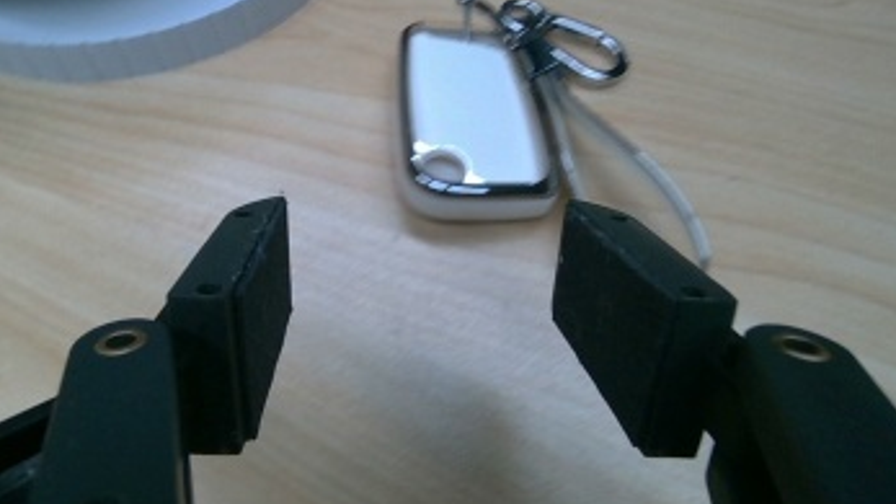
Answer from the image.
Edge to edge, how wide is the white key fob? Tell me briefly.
For the white key fob, the width is 39mm.
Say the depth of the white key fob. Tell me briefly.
The white key fob has a depth from the camera of 145mm.
